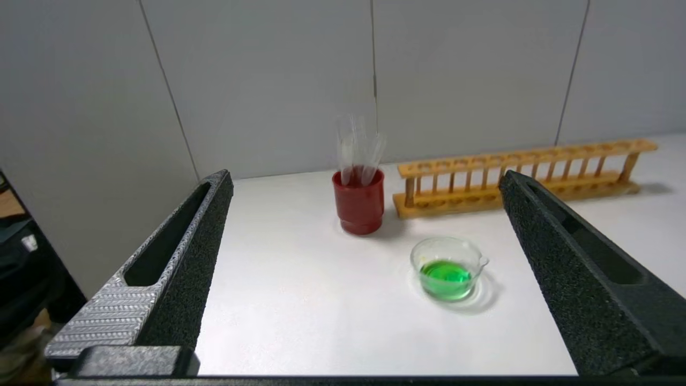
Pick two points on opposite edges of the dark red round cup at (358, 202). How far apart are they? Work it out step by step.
Physical span ≈ 7.3 cm
Opposite edges: (336, 203), (383, 202)
Span in pixels = √((383 - 336)² + (203 - 202)²) = 47 px
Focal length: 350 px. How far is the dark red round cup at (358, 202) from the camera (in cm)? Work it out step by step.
Distance = focal length × physical span / span in pixels = 350 × 7.3 / 47 = 54.4 cm
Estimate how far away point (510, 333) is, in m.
0.374
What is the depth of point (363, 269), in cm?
47.9
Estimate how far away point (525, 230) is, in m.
0.109
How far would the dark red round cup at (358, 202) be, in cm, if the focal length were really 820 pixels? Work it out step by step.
Distance = focal length × physical span / span in pixels = 820 × 7.3 / 47 = 127.4 cm
